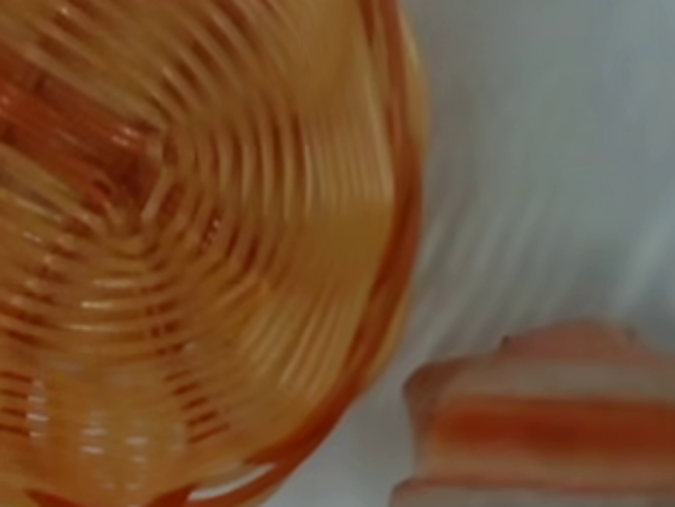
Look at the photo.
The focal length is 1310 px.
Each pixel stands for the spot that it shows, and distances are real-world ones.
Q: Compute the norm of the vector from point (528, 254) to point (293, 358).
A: Around 4.2 centimetres.
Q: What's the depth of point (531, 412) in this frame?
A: Around 18.3 centimetres.
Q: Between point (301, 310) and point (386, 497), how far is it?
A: Around 3.4 centimetres.
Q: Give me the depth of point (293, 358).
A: Around 21.0 centimetres.
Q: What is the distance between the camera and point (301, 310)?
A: Around 21.2 centimetres.
